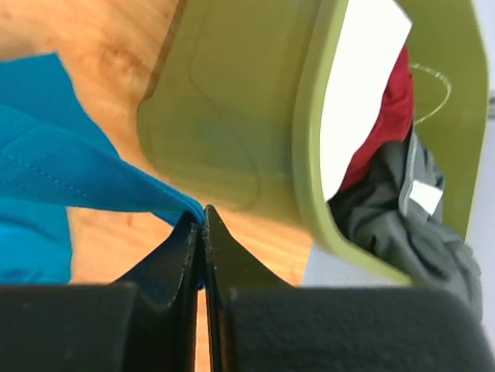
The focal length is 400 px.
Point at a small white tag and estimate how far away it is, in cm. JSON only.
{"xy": [425, 194], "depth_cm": 38.1}
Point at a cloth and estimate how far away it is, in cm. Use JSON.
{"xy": [379, 214], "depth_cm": 36.8}
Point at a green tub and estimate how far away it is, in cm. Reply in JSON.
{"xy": [231, 116], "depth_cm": 22.9}
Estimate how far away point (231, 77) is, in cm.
23.5
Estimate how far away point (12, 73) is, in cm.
23.7
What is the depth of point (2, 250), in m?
0.239
